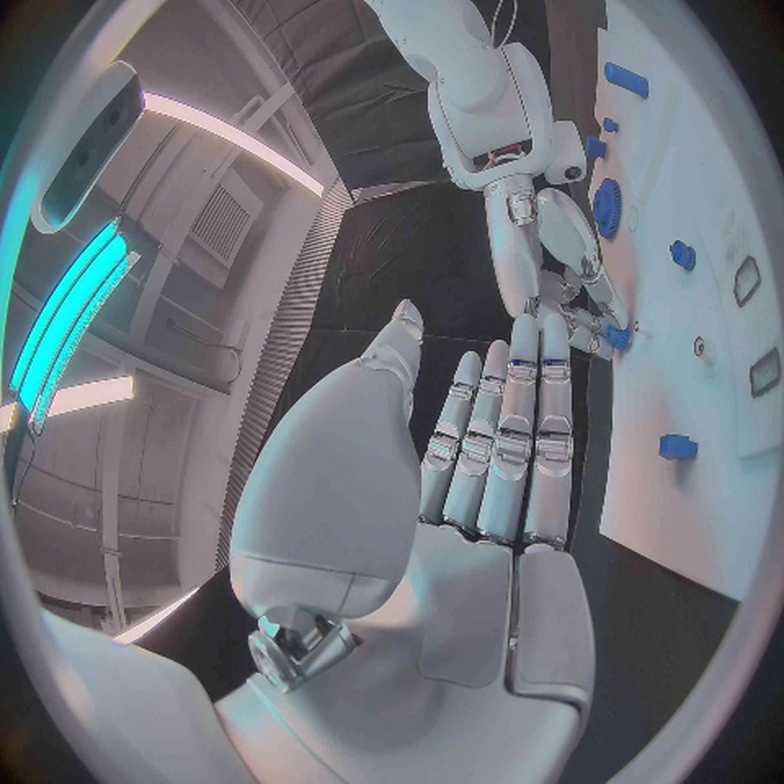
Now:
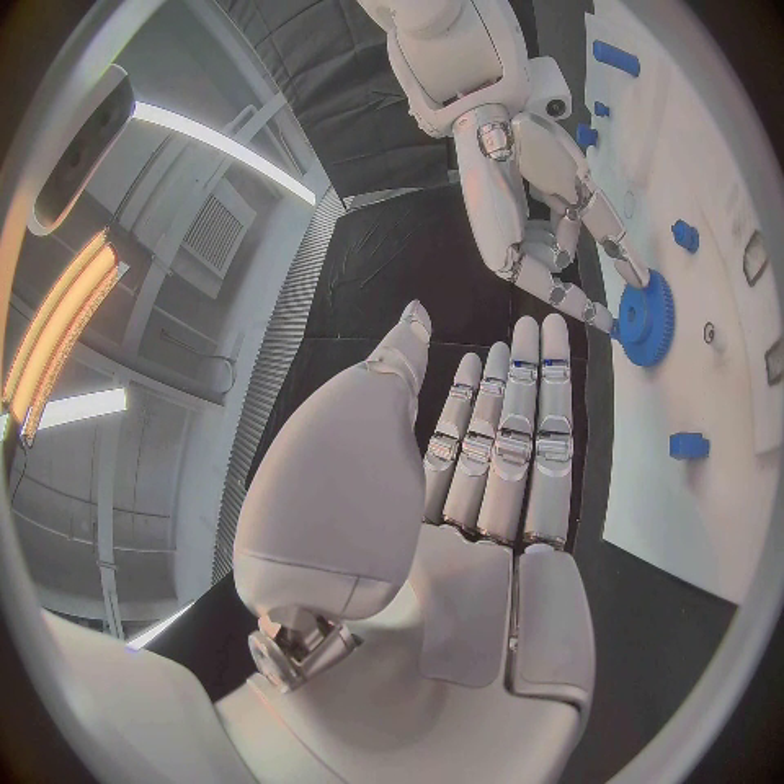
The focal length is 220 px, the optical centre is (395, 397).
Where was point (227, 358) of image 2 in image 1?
[234, 348]
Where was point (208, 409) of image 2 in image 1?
[214, 397]
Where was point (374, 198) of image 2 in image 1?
[382, 191]
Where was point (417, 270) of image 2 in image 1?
[424, 265]
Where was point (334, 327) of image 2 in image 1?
[340, 319]
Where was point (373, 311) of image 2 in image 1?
[380, 304]
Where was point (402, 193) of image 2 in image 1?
[410, 187]
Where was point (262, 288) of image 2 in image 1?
[268, 278]
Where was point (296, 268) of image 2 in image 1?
[302, 259]
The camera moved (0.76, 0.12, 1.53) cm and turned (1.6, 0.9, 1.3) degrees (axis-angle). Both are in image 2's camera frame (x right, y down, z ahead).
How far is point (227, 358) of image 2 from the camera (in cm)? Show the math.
Same point in image 1: (234, 348)
Lens distortion: too large to triangulate
Depth by eye ≈ 140.7 cm
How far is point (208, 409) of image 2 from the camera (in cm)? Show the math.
Same point in image 1: (214, 397)
Lens distortion: too large to triangulate
Depth by eye ≈ 133.5 cm
